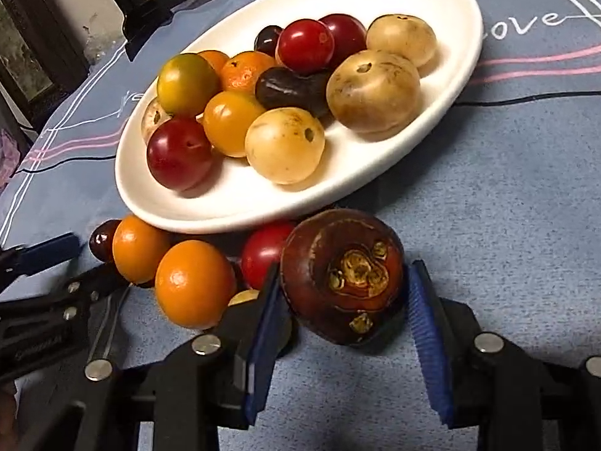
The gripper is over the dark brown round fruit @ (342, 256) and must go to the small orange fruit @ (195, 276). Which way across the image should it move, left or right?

left

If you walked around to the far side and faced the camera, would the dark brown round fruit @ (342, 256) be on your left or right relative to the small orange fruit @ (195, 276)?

left

